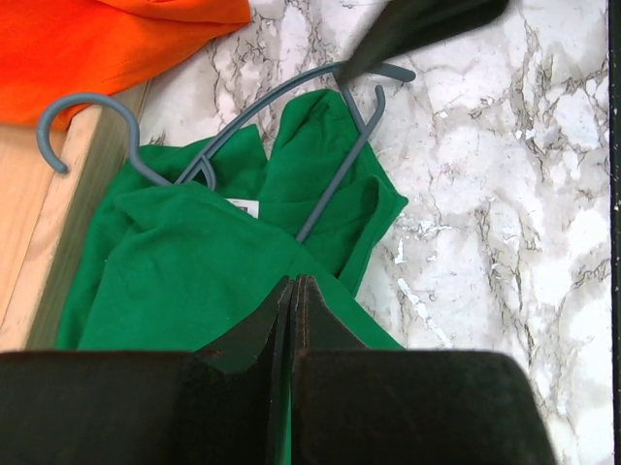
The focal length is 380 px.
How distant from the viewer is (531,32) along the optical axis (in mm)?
350

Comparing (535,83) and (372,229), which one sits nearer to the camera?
(372,229)

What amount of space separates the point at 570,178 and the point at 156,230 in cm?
32.9

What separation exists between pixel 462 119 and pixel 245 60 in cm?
19.1

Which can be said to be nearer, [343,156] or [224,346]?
[224,346]

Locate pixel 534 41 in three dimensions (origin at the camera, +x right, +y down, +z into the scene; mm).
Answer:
(204, -182, 348)

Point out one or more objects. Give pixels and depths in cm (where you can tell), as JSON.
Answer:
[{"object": "t-shirt", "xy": [184, 271], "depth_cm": 22.4}, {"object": "hanger", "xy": [333, 179]}, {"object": "marble counter", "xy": [505, 242], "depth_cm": 30.4}]

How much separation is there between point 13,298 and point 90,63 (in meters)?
0.157

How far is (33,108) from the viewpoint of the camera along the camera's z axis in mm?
249

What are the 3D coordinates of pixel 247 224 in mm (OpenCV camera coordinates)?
(-41, -8, 238)

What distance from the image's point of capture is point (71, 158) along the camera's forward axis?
23.9cm

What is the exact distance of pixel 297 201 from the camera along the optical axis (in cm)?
27.1

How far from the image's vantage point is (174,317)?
221 mm

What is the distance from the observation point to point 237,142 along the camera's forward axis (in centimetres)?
27.1

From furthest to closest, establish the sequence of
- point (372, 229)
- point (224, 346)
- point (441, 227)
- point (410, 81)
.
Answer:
point (410, 81)
point (441, 227)
point (372, 229)
point (224, 346)

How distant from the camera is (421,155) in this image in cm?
31.5

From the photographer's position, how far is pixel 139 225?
229 millimetres
